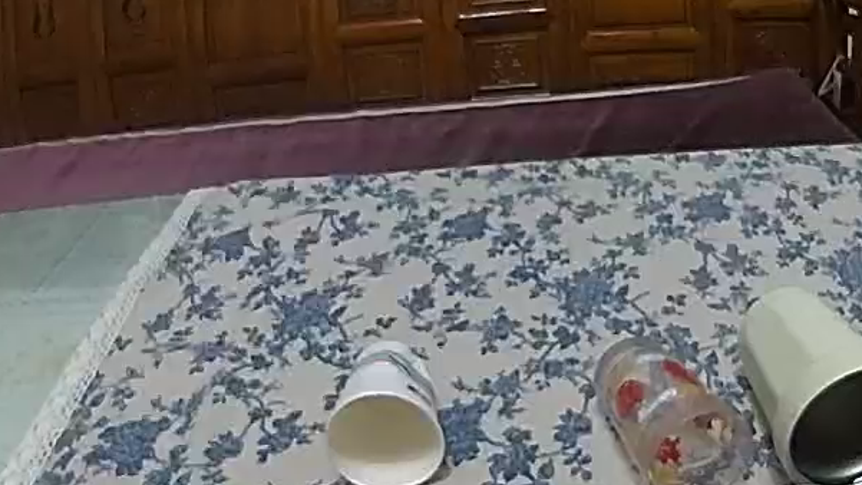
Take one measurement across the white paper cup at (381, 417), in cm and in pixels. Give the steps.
Physical size ≈ 6.8 cm
Endpoints: (327, 426), (439, 408)
Size in pixels = √((439 - 327)² + (426 - 408)²) = 113 px
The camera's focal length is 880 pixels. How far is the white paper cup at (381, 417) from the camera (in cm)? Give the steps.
Distance = focal length × physical size / size in pixels = 880 × 6.8 / 113 = 53.0 cm
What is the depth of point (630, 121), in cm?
138.9
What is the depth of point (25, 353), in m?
0.67
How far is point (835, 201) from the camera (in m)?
0.85
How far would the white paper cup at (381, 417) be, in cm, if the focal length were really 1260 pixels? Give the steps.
Distance = focal length × physical size / size in pixels = 1260 × 6.8 / 113 = 75.8 cm
